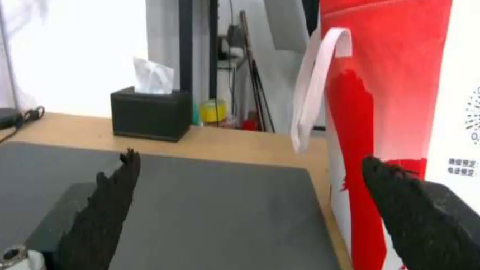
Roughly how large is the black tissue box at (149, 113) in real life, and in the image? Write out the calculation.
Physical size: about 23.1 cm
Edge pixels: (111, 110), (191, 117)
Size in the image = sqrt((191 - 111)^2 + (117 - 110)^2) = 80 px
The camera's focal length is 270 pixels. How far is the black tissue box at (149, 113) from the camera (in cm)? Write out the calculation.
Depth = focal length * physical size / size in the image = 270 * 23.1 / 80 = 78.0 cm
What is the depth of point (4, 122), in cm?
81.3
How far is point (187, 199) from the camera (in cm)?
52.9
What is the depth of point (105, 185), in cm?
9.3
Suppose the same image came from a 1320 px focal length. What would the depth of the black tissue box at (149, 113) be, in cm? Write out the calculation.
Depth = focal length * physical size / size in the image = 1320 * 23.1 / 80 = 381.2 cm
